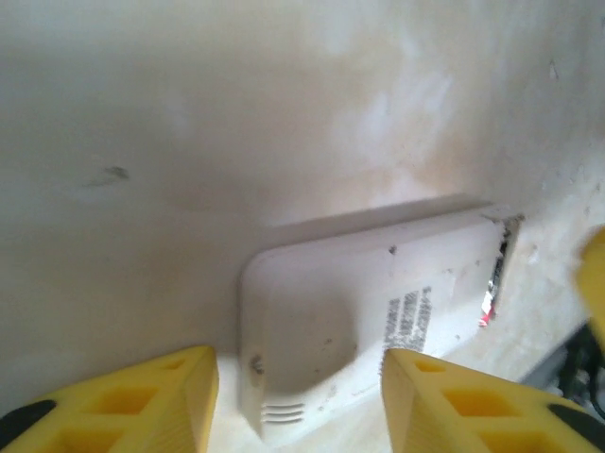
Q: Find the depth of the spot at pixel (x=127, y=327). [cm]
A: 7.8
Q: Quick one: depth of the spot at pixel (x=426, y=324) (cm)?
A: 11.7
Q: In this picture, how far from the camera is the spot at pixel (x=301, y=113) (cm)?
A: 8.9
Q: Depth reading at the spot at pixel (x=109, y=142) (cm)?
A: 6.6
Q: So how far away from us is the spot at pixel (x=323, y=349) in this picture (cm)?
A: 9.2
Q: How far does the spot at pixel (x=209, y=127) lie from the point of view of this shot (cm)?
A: 7.6
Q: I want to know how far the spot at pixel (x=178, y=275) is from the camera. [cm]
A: 8.1
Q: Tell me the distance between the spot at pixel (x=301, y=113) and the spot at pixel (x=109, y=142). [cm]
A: 4.3
